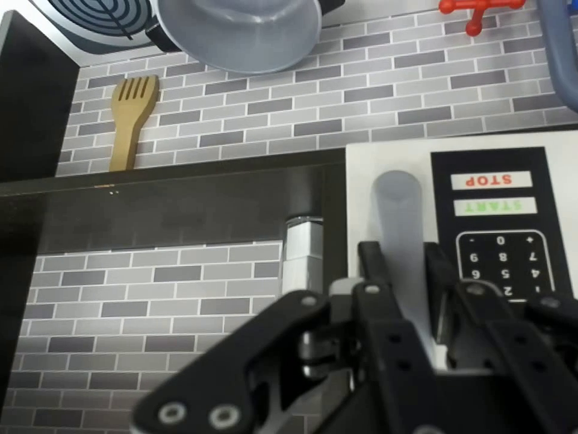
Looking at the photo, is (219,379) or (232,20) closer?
(219,379)

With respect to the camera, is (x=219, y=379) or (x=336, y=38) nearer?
(x=219, y=379)

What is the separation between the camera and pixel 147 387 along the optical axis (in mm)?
352

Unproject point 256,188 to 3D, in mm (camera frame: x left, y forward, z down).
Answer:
(19, 257, -16)

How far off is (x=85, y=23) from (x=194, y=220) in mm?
247

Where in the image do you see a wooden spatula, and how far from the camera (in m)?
(130,120), 0.431 m

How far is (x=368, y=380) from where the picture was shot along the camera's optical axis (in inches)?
3.66

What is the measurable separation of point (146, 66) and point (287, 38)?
0.546ft

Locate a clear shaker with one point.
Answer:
(303, 254)

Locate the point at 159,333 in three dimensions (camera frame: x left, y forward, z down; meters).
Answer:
(0.104, 0.363, 0.093)

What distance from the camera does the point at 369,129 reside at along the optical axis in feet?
1.192

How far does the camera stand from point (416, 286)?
154mm

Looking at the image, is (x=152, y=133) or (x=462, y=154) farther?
(x=152, y=133)

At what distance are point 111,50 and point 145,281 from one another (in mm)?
243

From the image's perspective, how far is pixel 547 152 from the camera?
18.8 cm

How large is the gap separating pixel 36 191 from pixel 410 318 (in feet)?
0.773

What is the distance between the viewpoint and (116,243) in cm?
37.8

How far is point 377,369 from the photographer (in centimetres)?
8.7

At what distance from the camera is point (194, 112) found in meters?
0.423
